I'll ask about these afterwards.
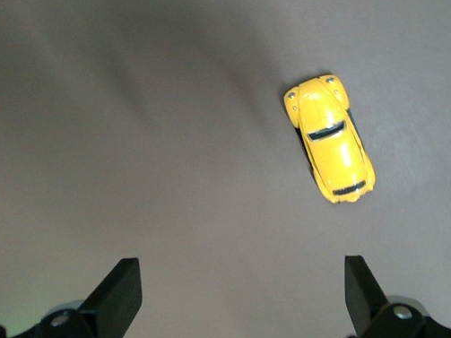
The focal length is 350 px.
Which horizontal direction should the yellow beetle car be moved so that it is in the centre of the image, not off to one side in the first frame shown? left
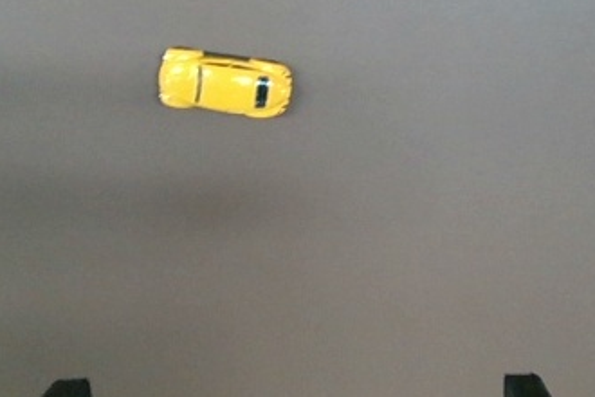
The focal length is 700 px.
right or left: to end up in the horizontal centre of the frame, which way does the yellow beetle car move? right
